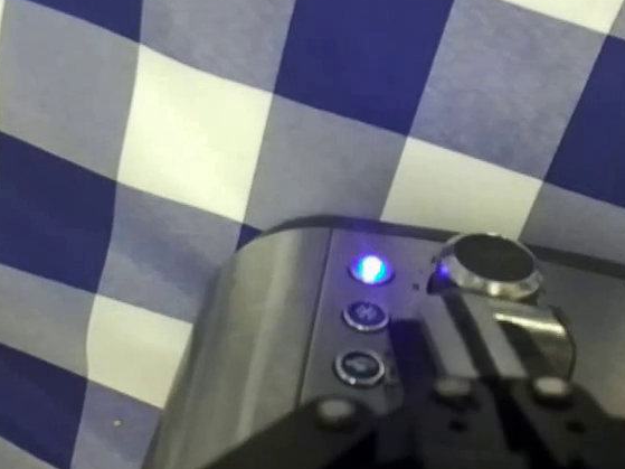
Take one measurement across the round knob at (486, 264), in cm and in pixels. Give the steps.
True size ≈ 2.3 cm
Edges: (440, 253), (541, 277)
Apparent size = √((541 − 440)² + (277 − 253)²) = 104 px
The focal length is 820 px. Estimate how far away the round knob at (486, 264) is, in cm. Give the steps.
Distance = focal length × true size ÷ apparent size = 820 × 2.3 ÷ 104 = 18.1 cm
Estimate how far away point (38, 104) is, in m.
0.242
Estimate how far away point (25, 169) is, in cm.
25.3
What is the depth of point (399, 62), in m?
0.219
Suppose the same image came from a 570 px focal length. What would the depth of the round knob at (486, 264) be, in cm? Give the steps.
Distance = focal length × true size ÷ apparent size = 570 × 2.3 ÷ 104 = 12.6 cm
